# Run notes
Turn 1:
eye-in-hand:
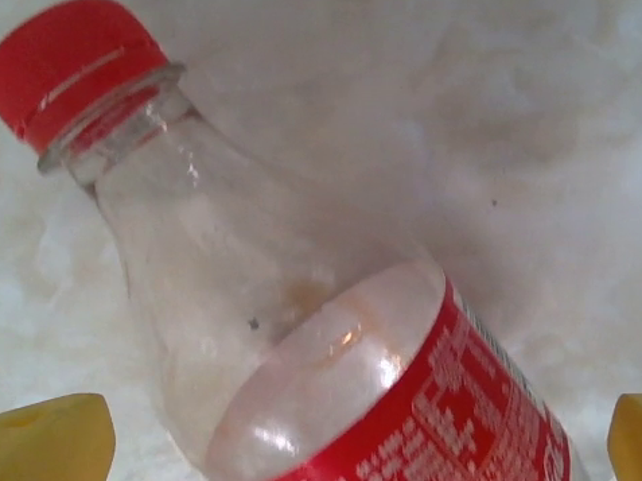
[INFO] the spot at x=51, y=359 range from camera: 14.5 cm
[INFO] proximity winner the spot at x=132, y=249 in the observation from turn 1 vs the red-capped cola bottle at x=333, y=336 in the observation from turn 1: the red-capped cola bottle at x=333, y=336 in the observation from turn 1
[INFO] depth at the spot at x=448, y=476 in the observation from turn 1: 8.8 cm
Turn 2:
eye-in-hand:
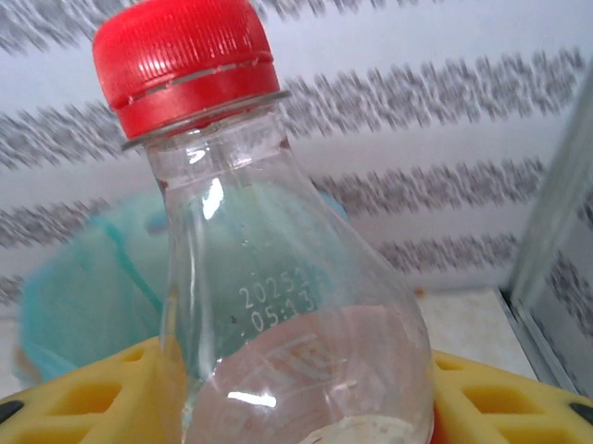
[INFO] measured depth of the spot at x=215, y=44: 6.3 cm
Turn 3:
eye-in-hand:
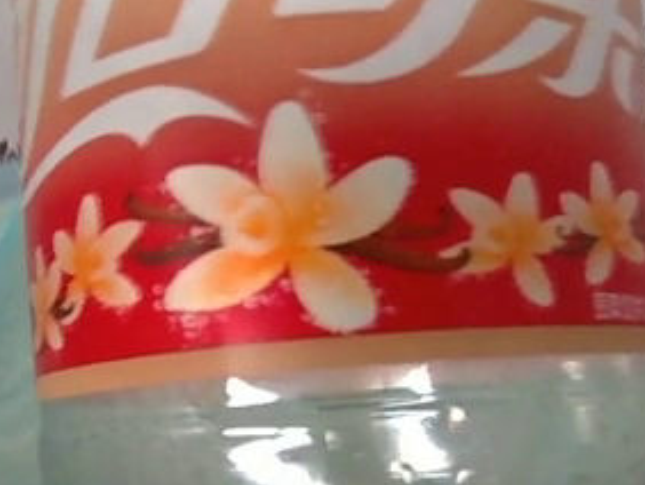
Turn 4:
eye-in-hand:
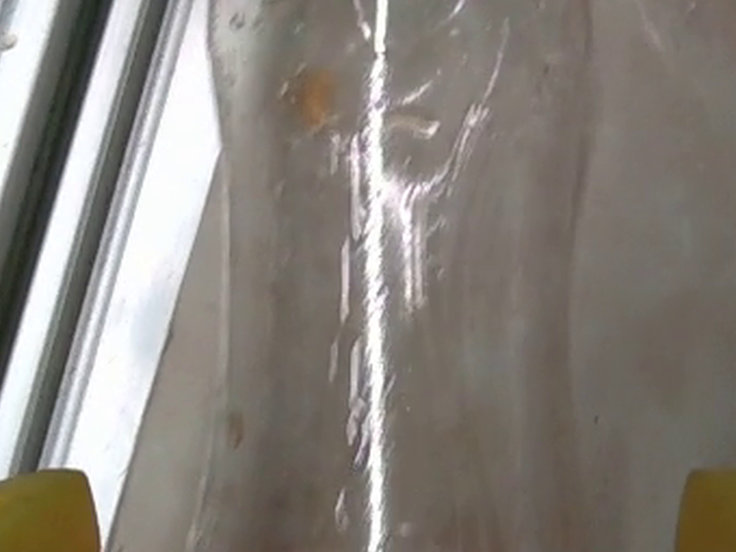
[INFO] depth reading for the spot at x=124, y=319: 16.9 cm
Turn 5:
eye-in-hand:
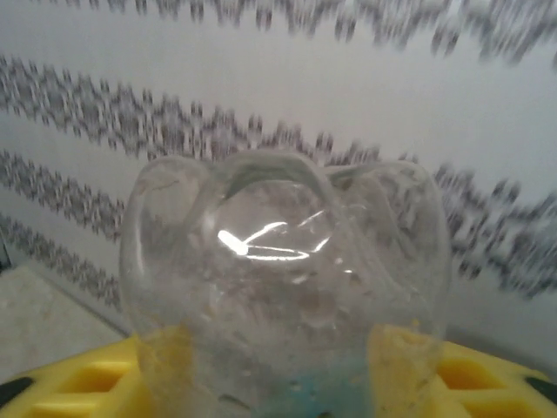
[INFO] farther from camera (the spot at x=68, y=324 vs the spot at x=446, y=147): the spot at x=68, y=324
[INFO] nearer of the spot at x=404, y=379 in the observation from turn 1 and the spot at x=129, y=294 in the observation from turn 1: the spot at x=404, y=379 in the observation from turn 1
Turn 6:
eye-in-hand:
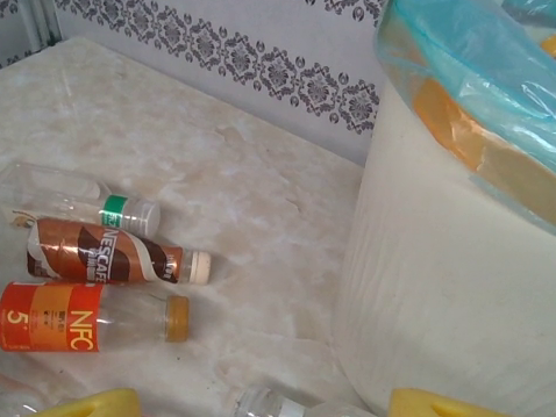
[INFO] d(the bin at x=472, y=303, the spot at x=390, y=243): 5.6 cm
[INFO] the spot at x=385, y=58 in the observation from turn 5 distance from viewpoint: 21.0 cm
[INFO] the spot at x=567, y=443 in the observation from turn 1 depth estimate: 10.6 cm
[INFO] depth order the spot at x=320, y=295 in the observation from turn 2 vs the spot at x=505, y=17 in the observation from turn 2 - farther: the spot at x=505, y=17 in the observation from turn 2
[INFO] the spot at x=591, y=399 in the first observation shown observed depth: 15.4 cm
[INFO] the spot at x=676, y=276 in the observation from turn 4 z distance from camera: 18.0 cm
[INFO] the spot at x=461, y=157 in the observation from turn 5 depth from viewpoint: 20.9 cm
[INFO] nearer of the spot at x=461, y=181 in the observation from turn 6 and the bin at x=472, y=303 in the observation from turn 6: the spot at x=461, y=181 in the observation from turn 6
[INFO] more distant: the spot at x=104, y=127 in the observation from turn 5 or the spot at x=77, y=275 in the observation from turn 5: the spot at x=77, y=275 in the observation from turn 5
